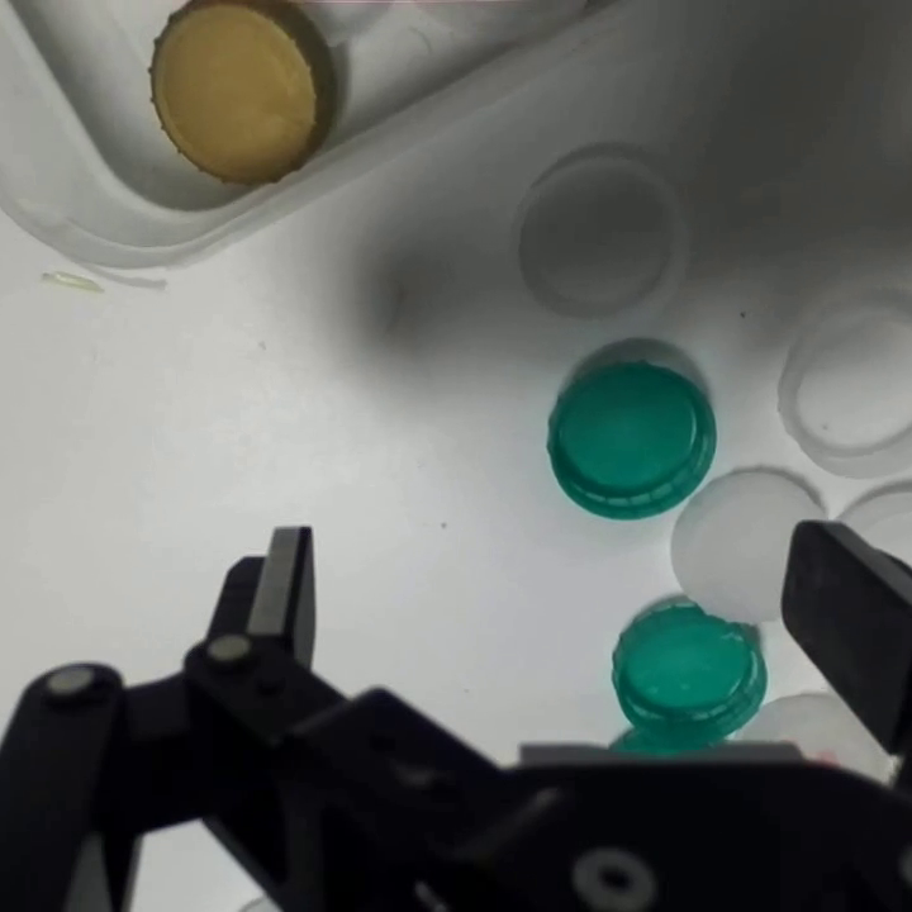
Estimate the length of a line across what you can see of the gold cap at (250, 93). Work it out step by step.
Physical size ~ 4.0 cm
Edge pixels: (151, 93), (338, 93)
Apparent size = 338 - 151 = 187 px
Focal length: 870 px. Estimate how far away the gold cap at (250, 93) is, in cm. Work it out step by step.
Depth = focal length * physical size / apparent size = 870 * 4.0 / 187 = 18.6 cm
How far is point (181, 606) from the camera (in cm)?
24.6
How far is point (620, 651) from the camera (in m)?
0.241
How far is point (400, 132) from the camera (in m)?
0.198
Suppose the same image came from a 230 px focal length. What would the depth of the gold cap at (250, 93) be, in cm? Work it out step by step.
Depth = focal length * physical size / apparent size = 230 * 4.0 / 187 = 4.9 cm
